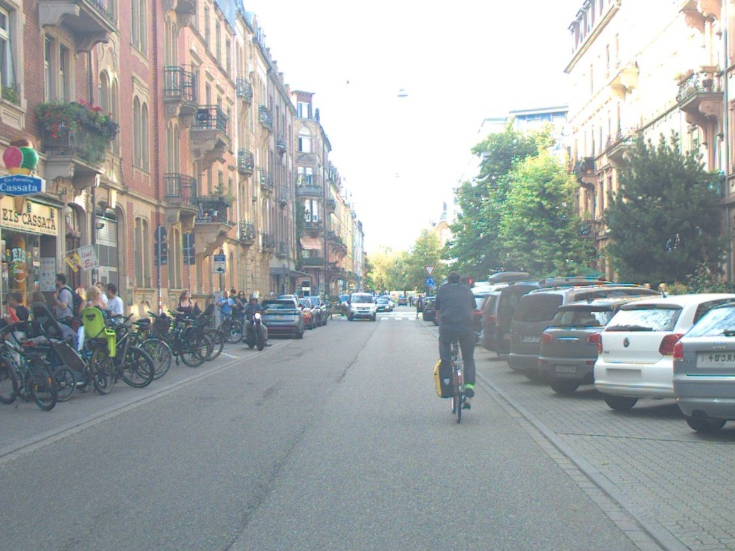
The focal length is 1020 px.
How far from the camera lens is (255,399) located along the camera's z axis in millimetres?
15286

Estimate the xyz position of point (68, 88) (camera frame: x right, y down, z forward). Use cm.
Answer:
(-747, -446, 2588)

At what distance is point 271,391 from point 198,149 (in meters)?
24.9

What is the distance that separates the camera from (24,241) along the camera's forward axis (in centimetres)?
2299

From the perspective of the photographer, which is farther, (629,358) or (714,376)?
(629,358)

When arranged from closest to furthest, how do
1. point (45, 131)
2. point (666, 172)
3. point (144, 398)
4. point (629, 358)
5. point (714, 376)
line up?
1. point (714, 376)
2. point (629, 358)
3. point (144, 398)
4. point (45, 131)
5. point (666, 172)

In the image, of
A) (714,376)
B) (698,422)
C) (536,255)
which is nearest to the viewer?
(714,376)

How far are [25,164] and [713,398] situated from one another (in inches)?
580

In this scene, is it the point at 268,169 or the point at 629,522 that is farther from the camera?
the point at 268,169

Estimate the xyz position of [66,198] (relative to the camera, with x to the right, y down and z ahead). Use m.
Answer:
(-7.27, -1.78, 24.93)

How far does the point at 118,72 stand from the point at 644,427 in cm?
2226

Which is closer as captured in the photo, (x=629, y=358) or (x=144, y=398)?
(x=629, y=358)

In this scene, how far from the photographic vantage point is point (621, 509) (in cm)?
742

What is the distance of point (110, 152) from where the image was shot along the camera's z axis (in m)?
28.7

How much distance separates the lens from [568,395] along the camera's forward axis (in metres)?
15.5

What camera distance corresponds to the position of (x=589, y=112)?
60331mm

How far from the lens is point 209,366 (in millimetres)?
22818

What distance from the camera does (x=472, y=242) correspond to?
219ft

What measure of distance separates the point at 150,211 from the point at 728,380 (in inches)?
1026

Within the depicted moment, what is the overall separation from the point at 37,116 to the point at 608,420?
52.1 ft

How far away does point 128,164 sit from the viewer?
30961 mm

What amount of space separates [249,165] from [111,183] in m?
27.4

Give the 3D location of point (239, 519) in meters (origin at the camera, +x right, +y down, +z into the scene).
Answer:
(-0.90, 1.63, 7.13)
